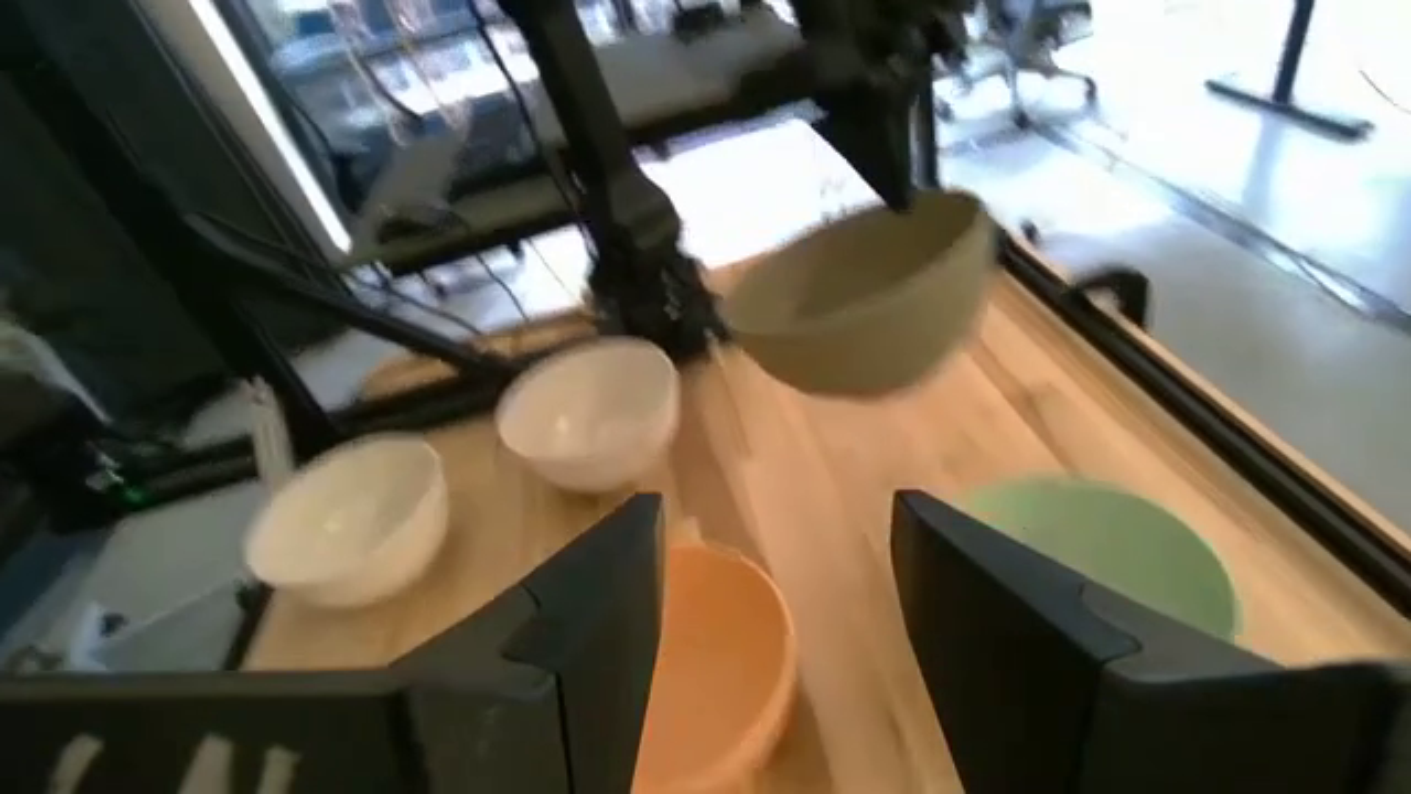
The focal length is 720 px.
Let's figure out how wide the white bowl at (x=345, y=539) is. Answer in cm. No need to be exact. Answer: 14 centimeters
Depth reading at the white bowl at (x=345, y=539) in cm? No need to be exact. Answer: 59 centimeters
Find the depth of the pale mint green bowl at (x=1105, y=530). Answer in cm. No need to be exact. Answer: 41 centimeters
